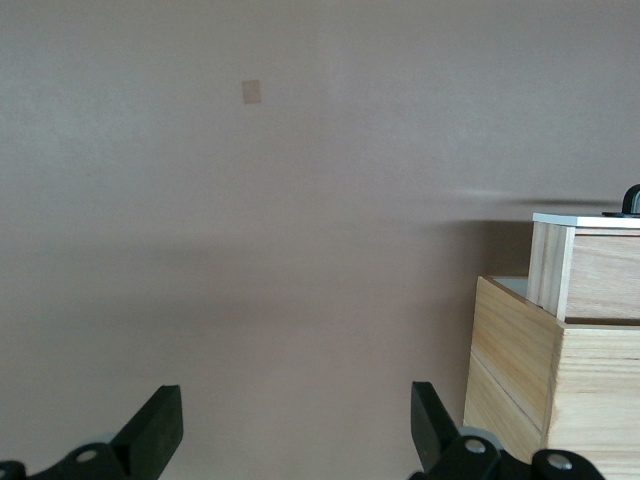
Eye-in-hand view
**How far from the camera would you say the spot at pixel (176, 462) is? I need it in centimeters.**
62

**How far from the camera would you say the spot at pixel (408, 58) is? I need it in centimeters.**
51

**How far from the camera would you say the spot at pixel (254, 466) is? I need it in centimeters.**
63

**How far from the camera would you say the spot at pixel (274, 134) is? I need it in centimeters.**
53

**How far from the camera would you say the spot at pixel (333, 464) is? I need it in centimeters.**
62

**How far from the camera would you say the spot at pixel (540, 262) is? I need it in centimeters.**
43

